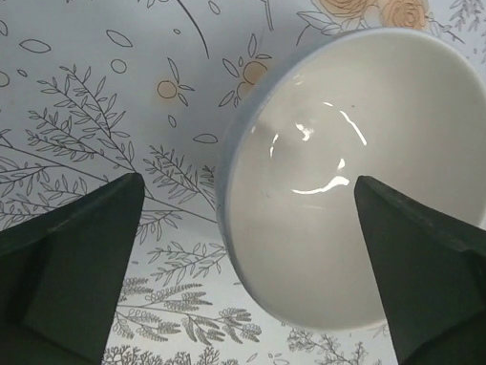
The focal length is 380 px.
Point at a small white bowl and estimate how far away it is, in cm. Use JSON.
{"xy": [386, 104], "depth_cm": 17.1}
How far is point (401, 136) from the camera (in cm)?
17.6
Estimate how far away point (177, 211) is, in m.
0.18
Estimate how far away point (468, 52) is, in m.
0.22
